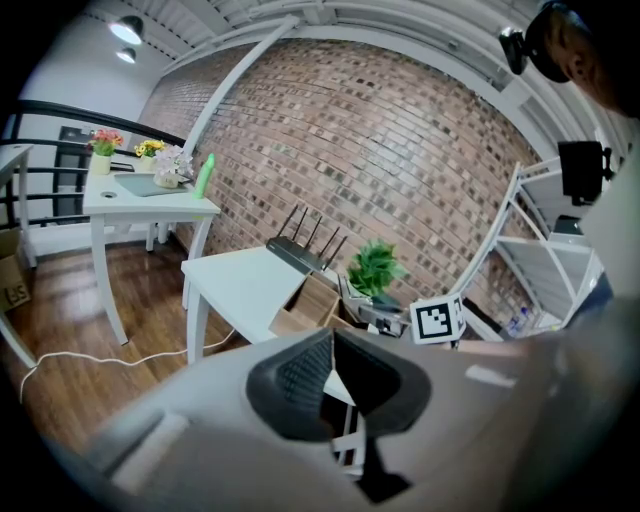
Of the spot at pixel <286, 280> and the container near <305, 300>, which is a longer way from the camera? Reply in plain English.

Farther: the spot at pixel <286, 280>

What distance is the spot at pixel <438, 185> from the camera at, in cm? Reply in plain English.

Looks like 63.2 cm.

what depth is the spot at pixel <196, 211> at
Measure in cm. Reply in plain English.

Looks like 54.1 cm.

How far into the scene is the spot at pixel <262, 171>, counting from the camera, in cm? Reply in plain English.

About 83.9 cm.

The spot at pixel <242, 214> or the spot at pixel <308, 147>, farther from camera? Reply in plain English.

I'd go with the spot at pixel <242, 214>.

